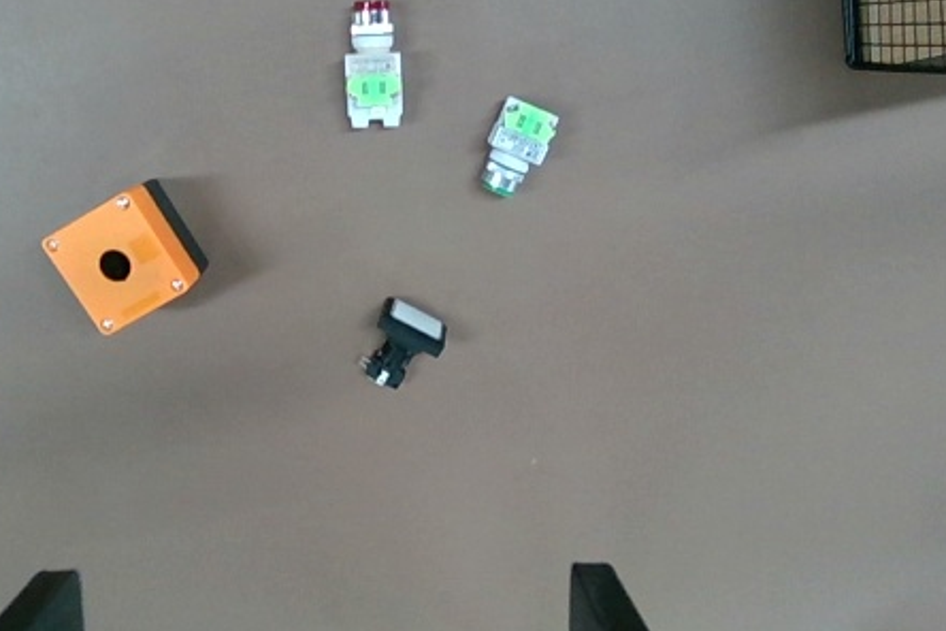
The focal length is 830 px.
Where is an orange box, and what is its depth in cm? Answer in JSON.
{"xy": [128, 259], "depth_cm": 54.5}
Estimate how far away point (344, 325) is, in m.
0.62
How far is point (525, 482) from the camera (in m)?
0.65
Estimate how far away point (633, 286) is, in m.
0.61
